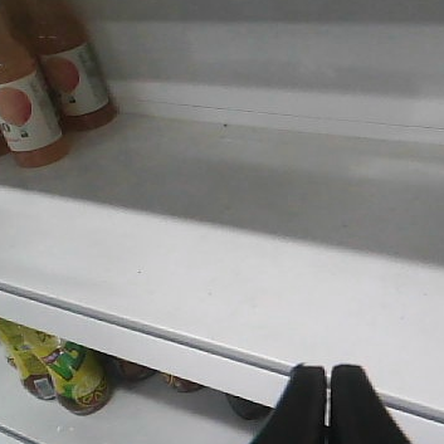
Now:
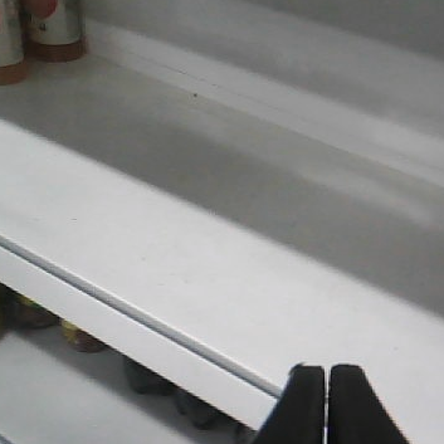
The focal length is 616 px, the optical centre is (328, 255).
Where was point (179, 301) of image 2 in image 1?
[250, 326]
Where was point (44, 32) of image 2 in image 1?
[75, 104]
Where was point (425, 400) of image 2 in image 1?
out of view
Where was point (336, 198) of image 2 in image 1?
[382, 187]
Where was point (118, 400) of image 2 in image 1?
[227, 432]
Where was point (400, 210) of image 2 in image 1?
out of view
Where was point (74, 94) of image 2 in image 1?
[116, 155]
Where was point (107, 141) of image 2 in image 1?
[154, 191]
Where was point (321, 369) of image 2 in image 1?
on the gripper
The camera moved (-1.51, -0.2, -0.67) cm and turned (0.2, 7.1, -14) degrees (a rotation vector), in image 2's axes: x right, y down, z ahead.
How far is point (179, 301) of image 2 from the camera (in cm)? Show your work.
In image 1: (250, 326)
Lens distortion: small
Corrected for the turn = (250, 326) rotated by (-0.2, -7.1, 14) degrees = (156, 299)
Shift in x = 156 − 179 = -23 px
Pixels from centre = 156 − 328 = -172 px
Depth = (focal length × move right − pixels from centre × move ahead) / shift = (616 × (-1.51) − (-172) × (-0.67)) / (-23) = (-930.16 − 115.24) / (-23) = -1045.4 / (-23) = 45.5 cm
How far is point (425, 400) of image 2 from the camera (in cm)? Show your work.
In image 1: out of view, so can't triangulate
Depth by eye ≈ 41.1 cm
